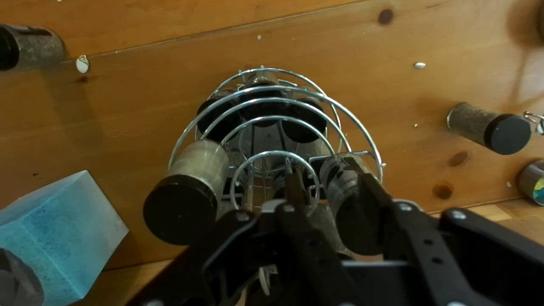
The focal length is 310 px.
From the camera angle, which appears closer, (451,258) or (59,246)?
(451,258)

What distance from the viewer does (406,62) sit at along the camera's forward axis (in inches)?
14.95

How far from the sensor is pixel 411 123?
408 mm

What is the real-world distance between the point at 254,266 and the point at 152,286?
4.5 centimetres

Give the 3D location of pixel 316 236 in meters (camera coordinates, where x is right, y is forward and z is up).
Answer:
(0.013, 0.099, -0.026)

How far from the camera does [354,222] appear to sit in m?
0.195

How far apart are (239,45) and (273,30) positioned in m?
0.043

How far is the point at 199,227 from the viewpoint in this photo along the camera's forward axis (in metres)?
0.197

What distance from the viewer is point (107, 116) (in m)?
0.384

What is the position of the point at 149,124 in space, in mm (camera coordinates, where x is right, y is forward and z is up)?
(-156, 390, 39)

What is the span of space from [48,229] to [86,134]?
0.412ft

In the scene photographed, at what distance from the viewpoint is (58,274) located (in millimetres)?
313

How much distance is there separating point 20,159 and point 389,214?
46.0 cm

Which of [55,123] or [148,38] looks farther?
[55,123]

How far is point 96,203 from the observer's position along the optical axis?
39.5cm

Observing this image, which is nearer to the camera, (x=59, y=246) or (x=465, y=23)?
(x=59, y=246)

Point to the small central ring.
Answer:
(276, 153)

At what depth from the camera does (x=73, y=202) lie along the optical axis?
362 mm
